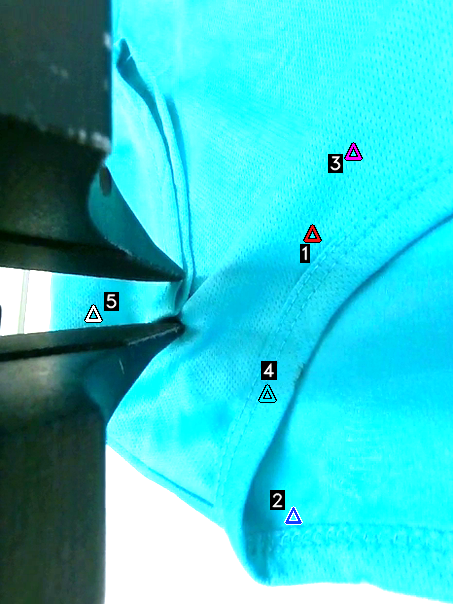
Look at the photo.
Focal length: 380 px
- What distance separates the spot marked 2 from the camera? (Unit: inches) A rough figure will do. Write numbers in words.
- four inches
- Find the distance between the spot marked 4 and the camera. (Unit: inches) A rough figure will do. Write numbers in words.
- four inches
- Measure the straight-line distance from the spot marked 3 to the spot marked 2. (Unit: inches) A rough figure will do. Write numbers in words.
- four inches
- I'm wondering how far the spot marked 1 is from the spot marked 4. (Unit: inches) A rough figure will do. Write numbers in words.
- two inches
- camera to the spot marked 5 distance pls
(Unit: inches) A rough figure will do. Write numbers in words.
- seven inches
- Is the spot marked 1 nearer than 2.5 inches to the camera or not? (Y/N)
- N
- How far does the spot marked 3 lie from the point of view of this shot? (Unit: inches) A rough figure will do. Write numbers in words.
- four inches
